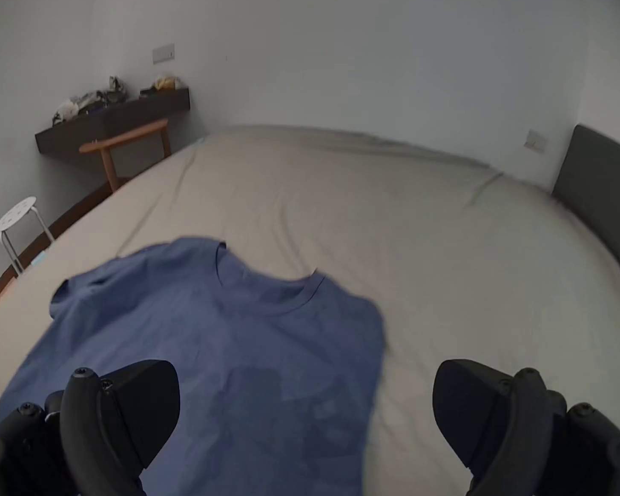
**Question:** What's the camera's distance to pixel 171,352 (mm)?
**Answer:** 244 millimeters or so.

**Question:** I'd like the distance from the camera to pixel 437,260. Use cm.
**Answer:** Looks like 41.5 centimeters.

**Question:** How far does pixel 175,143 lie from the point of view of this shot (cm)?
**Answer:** 131.6 centimeters or so.

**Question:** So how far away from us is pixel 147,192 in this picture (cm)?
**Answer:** Close to 55.3 centimeters.

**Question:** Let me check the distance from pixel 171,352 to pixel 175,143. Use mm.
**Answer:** Somewhere around 1511 millimeters.

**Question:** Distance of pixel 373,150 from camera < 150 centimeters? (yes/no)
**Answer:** yes

